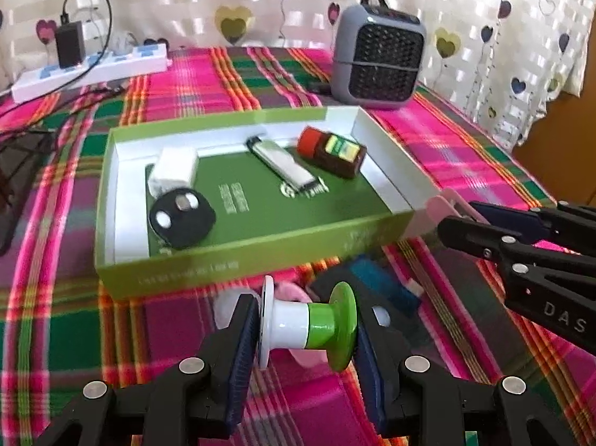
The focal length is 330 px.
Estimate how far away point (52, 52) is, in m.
0.392
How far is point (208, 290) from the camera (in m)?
0.188
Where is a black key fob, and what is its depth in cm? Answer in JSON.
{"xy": [181, 220], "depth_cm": 20.1}
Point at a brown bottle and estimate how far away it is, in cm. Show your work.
Location: (334, 153)
Edge pixels: (298, 139), (361, 165)
Size in the image = √((361 − 298)² + (165 − 139)²) = 68 px
True size ≈ 5.8 cm
Distance = focal length × true size ÷ size in the image = 330 × 5.8 ÷ 68 = 28.1 cm
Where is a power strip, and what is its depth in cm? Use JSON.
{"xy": [145, 59], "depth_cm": 38.8}
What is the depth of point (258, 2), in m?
0.475
